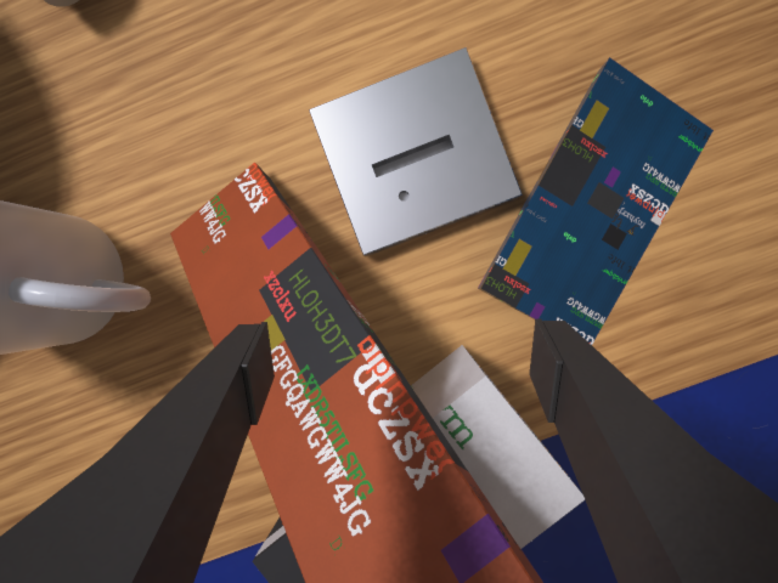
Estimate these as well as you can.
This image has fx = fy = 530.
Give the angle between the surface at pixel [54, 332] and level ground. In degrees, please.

90 deg

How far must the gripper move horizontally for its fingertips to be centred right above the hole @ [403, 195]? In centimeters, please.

6.0 centimeters

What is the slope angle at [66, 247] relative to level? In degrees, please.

90 deg

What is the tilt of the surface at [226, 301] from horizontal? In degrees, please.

37 deg

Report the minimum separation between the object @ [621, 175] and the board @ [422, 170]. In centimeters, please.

0.4 centimeters

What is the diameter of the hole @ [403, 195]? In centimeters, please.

0.5 centimeters

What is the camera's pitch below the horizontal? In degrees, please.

87 deg

